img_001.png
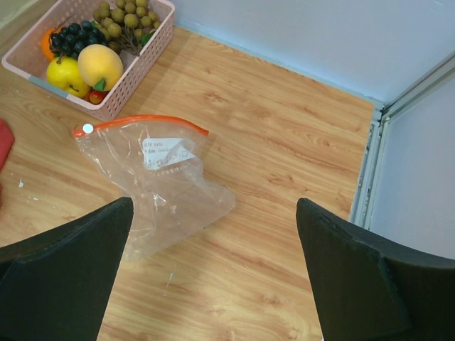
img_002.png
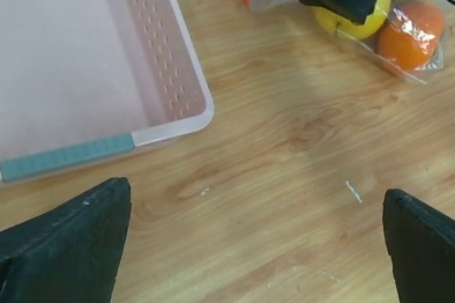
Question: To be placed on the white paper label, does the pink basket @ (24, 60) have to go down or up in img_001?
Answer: Down.

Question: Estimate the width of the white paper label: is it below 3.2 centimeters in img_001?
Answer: No.

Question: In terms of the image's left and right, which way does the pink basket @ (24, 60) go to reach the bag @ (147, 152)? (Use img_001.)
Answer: Right.

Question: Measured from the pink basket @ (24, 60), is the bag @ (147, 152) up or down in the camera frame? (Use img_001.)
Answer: Down.

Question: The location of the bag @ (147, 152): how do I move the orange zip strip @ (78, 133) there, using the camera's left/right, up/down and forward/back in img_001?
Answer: Right by 11.5 centimeters, then down by 3.3 centimeters, then forward by 0.0 centimeters.

